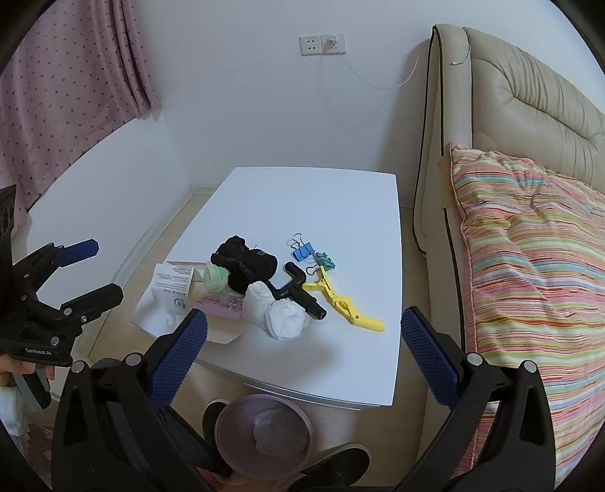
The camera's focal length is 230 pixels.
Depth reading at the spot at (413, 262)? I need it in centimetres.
83.8 cm

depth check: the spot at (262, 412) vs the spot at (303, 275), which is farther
the spot at (262, 412)

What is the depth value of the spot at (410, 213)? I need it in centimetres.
102.9 cm

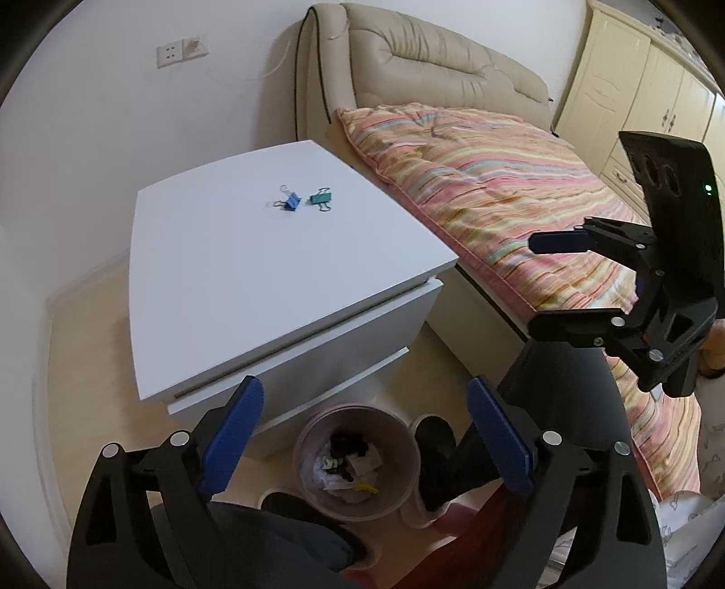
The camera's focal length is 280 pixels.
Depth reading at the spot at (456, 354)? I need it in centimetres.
68.3 cm

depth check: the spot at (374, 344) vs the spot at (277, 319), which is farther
the spot at (374, 344)

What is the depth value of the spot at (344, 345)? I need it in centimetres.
30.2 cm

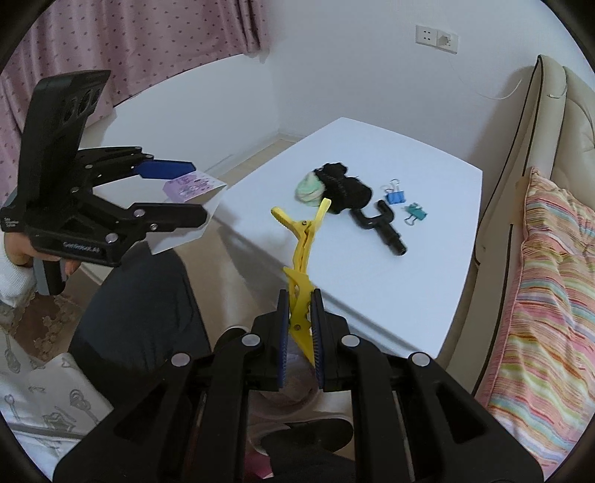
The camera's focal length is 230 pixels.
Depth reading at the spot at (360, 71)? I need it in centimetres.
80.1 cm

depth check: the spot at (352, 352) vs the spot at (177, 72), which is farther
the spot at (177, 72)

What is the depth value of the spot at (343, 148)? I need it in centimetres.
39.0 cm

